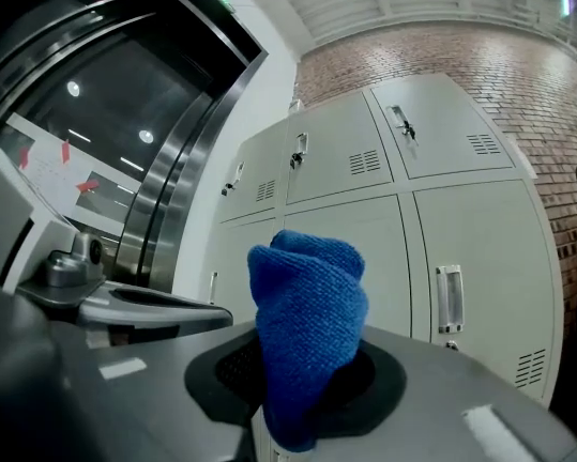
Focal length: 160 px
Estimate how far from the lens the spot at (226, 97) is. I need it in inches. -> Looks like 29.0 inches.
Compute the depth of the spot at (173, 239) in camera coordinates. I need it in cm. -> Somewhere near 47.1 centimeters.
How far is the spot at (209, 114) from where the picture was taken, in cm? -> Its depth is about 69.1 centimeters.
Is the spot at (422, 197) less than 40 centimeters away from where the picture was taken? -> yep
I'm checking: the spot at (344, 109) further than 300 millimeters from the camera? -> yep
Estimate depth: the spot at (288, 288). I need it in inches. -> Close to 2.4 inches.
